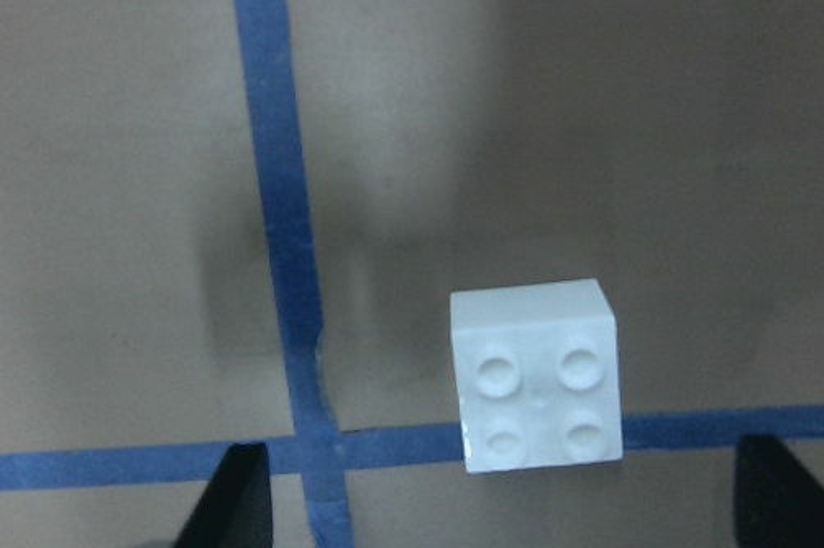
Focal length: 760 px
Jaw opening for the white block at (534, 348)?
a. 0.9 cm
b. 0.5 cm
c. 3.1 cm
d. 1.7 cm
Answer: c
